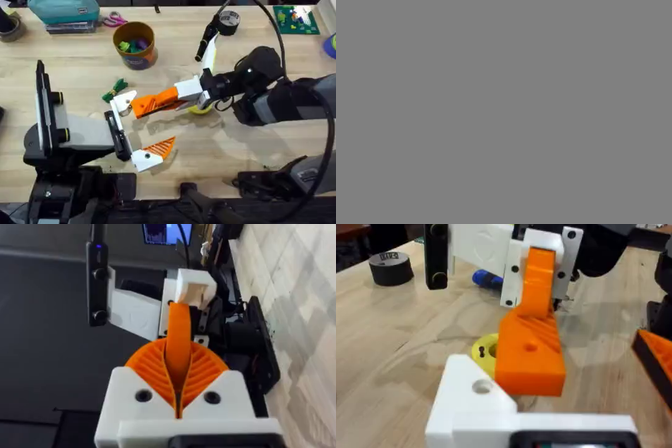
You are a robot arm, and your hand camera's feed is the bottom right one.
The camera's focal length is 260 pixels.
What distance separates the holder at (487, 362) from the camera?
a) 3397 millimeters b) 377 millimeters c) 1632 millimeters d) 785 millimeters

b

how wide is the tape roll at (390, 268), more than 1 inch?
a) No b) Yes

b

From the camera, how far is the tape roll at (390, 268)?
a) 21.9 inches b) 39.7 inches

a

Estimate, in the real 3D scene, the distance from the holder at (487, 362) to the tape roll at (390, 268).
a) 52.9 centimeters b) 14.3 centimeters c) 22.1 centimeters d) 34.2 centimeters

d

